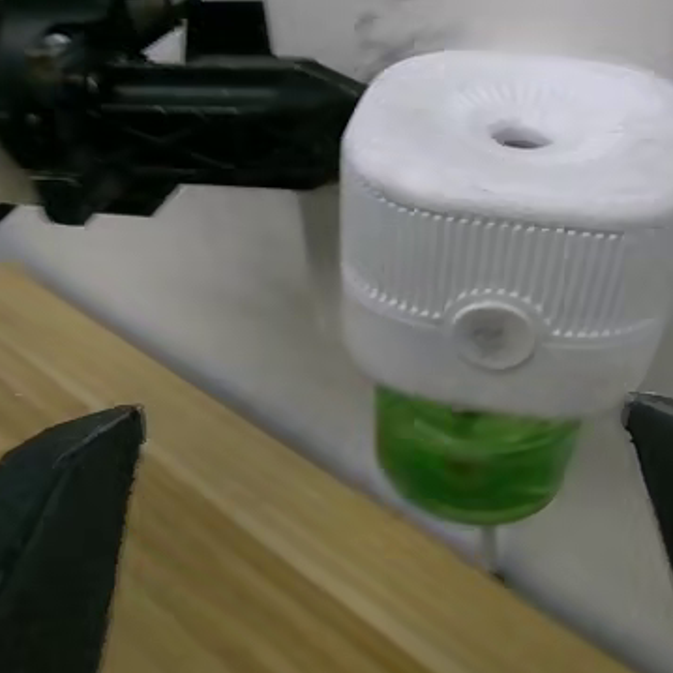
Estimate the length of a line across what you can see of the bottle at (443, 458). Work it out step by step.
Physical span ≈ 3.7 cm
Edges: (376, 446), (561, 480)
Span in the image = √((561 - 376)² + (480 - 446)²) = 188 px
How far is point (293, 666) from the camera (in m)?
0.324
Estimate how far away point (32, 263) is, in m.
0.619
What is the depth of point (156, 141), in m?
0.163
